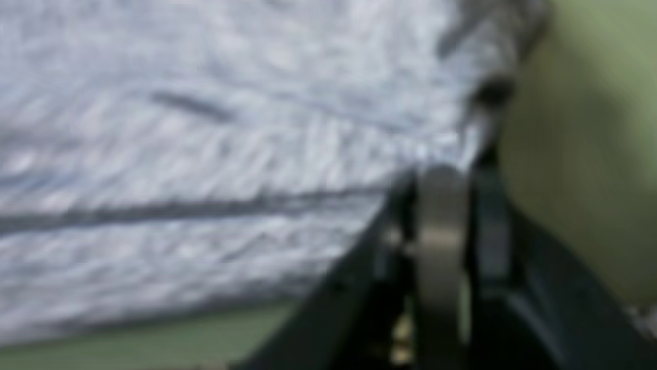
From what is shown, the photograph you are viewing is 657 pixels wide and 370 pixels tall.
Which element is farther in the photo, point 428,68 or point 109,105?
point 109,105

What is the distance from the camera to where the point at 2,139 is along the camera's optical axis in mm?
196

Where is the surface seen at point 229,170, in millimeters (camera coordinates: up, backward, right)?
(3, -163, -25)

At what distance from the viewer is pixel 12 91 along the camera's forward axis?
0.639 feet

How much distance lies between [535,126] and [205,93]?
96 mm

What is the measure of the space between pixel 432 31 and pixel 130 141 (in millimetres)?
97

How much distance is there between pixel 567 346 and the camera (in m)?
0.07

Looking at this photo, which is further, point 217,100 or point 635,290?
point 217,100

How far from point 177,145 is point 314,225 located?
0.05 metres

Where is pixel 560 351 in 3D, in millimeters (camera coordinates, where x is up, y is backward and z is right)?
(-21, -65, 29)

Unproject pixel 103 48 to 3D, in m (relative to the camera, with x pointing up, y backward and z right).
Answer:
(0.039, -0.188, -0.064)

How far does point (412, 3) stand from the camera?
5.80 inches

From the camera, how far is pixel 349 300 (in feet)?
0.27

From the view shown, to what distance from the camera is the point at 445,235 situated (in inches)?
3.48

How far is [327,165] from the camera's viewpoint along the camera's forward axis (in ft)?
0.49

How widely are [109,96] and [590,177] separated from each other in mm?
142

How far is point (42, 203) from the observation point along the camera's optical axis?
19.1 centimetres

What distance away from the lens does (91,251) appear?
18.4cm

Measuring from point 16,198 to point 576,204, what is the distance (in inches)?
6.54
